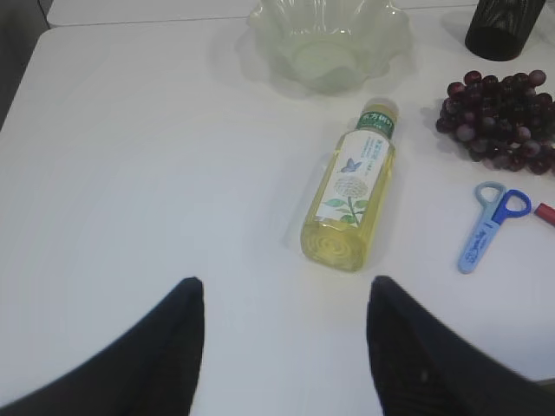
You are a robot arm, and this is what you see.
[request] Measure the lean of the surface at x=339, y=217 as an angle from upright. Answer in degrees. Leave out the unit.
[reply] 84
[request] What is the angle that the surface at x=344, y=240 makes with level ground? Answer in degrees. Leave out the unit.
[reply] 83
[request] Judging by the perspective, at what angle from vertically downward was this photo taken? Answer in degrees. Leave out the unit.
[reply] 37
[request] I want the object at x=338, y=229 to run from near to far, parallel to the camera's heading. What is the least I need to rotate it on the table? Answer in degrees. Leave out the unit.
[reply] 21
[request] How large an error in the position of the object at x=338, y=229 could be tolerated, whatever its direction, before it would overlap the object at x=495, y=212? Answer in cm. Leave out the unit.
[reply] 8
